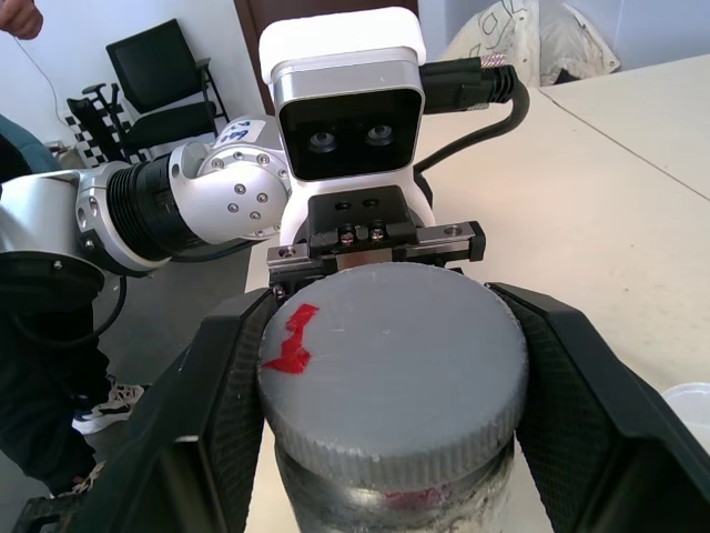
Q: Which one's nearer, pixel (330, 191) or pixel (408, 496)?
A: pixel (408, 496)
Q: Say how far the silver-grey lid at pixel (395, 368) is from pixel (247, 495). Report lengths in inches.
A: 1.3
Q: Can you tell me which is farther away, pixel (50, 429) or the silver-grey lid at pixel (395, 368)?
A: pixel (50, 429)
Q: Need to know the nearer one: pixel (247, 495) or pixel (659, 259).
A: pixel (247, 495)
Q: Estimate the camera's range to pixel (313, 374). Report lengths in inches.
A: 2.9
